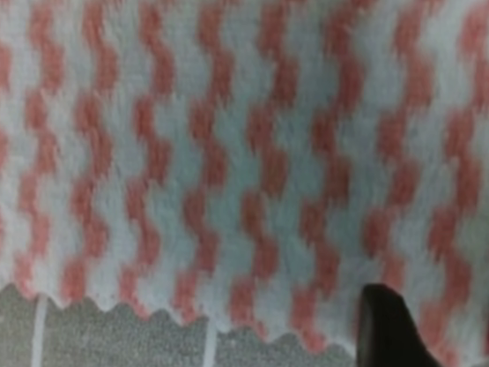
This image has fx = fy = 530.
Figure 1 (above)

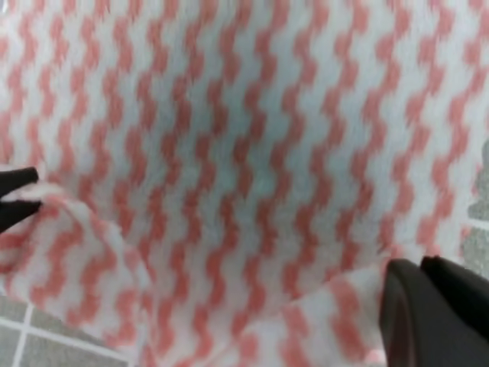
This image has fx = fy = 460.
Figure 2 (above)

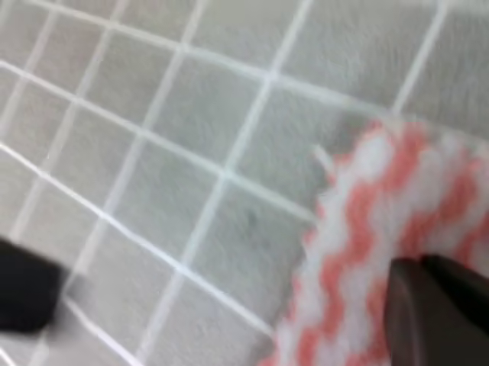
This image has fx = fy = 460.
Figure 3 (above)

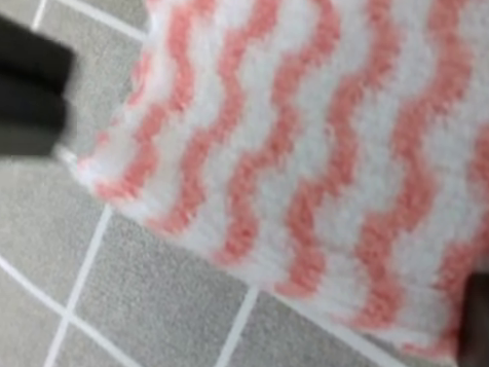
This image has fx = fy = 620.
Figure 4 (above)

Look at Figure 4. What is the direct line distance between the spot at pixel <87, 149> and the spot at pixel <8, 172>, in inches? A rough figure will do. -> Approx. 1 inch
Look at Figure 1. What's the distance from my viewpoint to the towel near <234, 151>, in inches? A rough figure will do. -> Approx. 5 inches
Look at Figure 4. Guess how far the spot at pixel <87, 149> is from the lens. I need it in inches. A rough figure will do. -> Approx. 6 inches
